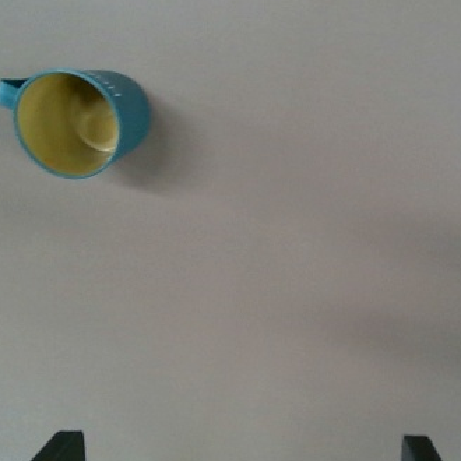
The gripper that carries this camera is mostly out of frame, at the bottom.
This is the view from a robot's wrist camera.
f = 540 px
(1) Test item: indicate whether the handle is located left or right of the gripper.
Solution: Left
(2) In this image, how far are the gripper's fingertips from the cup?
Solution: 16.4 inches
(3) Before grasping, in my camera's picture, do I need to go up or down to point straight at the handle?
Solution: Up
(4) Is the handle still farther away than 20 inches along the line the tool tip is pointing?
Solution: Nope
